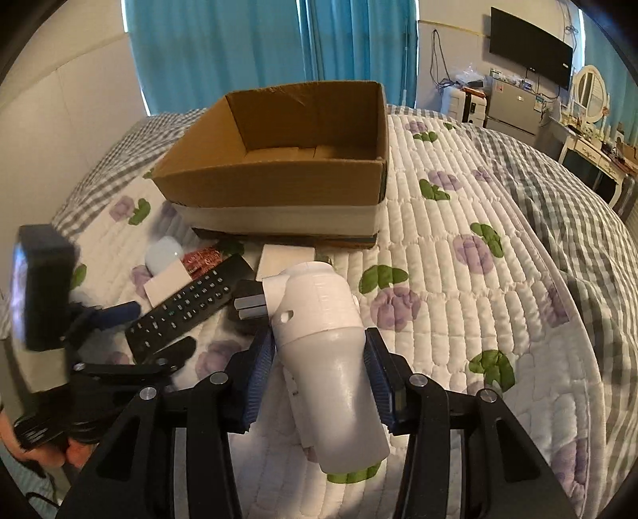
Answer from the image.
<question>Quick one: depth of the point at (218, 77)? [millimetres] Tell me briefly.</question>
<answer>937 mm.</answer>
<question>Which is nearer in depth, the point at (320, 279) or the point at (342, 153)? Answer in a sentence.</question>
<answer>The point at (320, 279) is the nearer one.</answer>
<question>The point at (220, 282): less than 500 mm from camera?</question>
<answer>Yes.</answer>
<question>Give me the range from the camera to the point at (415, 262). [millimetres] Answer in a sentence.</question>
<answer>That's 215 mm.</answer>
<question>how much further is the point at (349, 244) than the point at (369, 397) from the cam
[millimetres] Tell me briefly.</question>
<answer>Approximately 147 mm.</answer>
